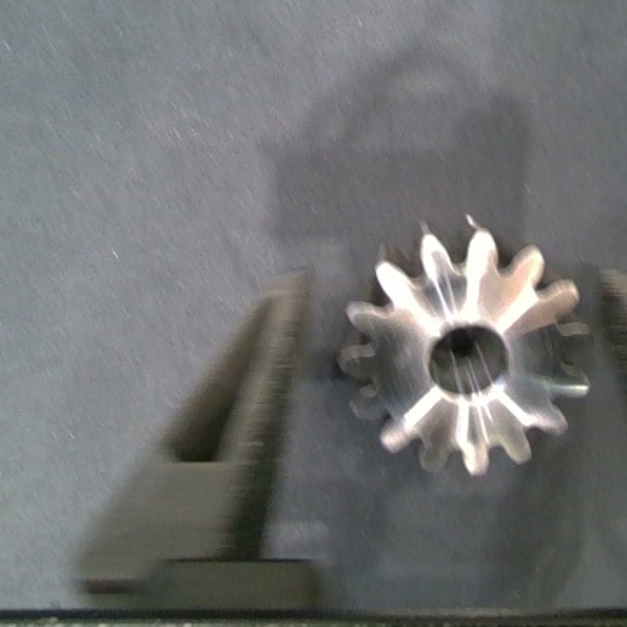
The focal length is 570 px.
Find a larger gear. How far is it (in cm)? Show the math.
Pixel: (464, 364)
Opposite edges: (433, 235), (492, 447)
Span in the image = √((492 − 433)² + (447 − 235)²) = 220 px
Physical span ≈ 4.9 cm
Depth = focal length × physical span / span in the image = 570 × 4.9 / 220 = 12.7 cm
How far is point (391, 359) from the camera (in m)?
0.125
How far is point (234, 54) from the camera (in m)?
0.127
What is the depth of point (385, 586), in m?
0.166
